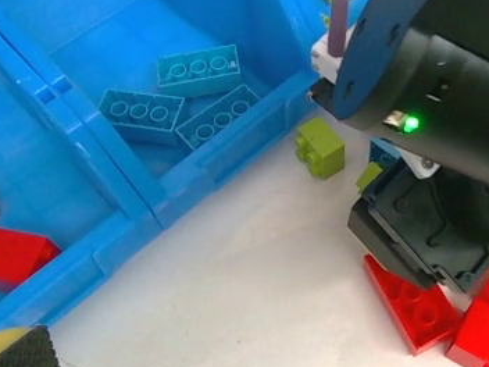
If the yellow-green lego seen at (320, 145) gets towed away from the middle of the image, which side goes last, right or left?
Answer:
Left
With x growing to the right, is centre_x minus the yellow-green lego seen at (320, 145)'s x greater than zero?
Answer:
No
